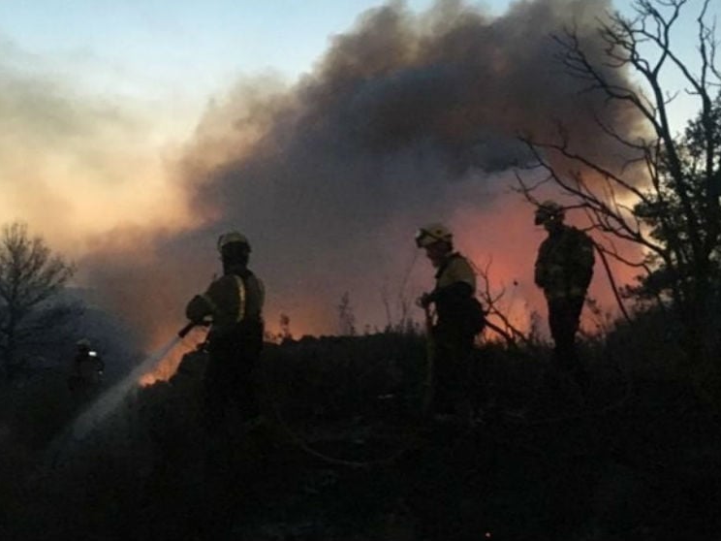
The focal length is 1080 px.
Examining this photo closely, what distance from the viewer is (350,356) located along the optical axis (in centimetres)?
1132

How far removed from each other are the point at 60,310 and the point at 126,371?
26602 millimetres

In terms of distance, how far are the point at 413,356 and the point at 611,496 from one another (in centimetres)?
475

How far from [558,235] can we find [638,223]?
34.7 inches

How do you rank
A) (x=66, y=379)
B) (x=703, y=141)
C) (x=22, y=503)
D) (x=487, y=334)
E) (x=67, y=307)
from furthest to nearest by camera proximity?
(x=67, y=307), (x=66, y=379), (x=487, y=334), (x=703, y=141), (x=22, y=503)

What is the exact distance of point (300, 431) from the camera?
370 inches

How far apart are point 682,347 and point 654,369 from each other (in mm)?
677

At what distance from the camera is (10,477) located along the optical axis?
27.8 feet

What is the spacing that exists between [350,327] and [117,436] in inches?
204

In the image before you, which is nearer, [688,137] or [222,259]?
[222,259]

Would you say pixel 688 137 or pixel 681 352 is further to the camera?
pixel 688 137

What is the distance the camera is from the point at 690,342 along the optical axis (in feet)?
27.3

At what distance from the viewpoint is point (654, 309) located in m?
12.7

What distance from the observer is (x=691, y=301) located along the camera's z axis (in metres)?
8.45

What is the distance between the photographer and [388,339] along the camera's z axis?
12401 mm

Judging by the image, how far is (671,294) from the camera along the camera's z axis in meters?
9.58

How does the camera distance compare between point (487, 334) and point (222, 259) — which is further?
point (487, 334)

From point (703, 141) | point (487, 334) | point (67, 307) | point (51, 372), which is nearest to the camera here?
point (703, 141)

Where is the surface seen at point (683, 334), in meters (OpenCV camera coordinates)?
(2.61, 0.52, 8.76)

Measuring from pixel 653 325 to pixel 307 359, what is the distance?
3.53m

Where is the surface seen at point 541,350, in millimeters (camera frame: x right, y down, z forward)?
(1852, 819, 11106)

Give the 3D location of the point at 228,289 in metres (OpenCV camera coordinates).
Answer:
(-1.02, 0.15, 8.31)

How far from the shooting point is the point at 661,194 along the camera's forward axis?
8.80 metres
